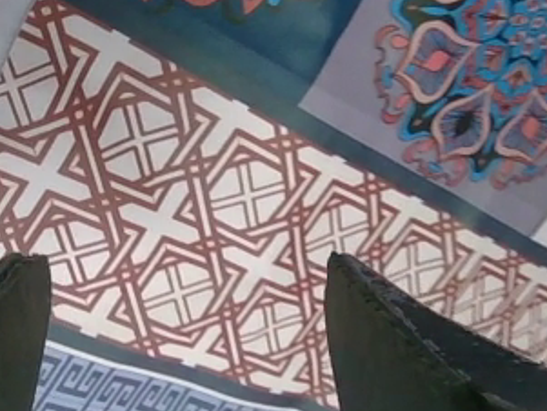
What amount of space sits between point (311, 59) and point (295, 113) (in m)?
0.02

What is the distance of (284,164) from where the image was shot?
204 mm

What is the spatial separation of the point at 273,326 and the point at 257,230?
4.1 centimetres

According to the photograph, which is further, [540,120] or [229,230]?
[540,120]

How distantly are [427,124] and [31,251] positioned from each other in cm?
12.1

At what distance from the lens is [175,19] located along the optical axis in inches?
6.69

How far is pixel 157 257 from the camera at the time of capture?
0.672ft

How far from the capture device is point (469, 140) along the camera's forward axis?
0.23 metres

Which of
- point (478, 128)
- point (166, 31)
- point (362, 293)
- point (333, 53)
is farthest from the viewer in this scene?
point (478, 128)

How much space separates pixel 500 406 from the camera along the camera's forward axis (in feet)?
0.24

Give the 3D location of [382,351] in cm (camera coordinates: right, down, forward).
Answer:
(1.5, 2.1, 10.4)

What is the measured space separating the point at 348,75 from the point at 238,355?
0.326 feet

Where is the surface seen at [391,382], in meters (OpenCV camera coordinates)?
(0.016, 0.024, 0.100)

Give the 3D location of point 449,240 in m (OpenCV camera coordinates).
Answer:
(0.058, 0.012, 0.249)

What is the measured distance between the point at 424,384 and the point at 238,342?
6.05 inches

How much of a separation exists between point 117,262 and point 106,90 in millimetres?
53

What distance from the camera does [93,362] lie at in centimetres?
21.5

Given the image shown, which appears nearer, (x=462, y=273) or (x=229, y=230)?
(x=229, y=230)

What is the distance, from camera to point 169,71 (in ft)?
0.58

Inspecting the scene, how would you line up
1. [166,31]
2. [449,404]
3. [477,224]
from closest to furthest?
[449,404], [166,31], [477,224]

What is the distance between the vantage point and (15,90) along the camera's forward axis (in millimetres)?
162

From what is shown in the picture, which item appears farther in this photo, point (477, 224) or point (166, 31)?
point (477, 224)

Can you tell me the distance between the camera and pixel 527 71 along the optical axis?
8.86 inches
